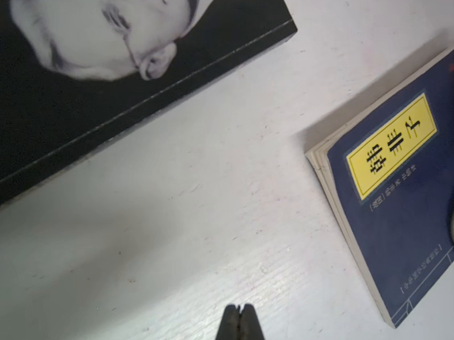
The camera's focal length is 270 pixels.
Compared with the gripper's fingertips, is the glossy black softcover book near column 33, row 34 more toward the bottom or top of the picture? Top.
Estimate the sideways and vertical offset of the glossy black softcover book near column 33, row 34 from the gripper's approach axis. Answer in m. Left by 0.083m / up by 0.082m.
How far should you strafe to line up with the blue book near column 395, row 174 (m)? Right by 0.109m.
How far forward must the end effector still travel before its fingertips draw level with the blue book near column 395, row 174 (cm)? 10.6cm.
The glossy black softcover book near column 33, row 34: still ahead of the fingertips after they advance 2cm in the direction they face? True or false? True.
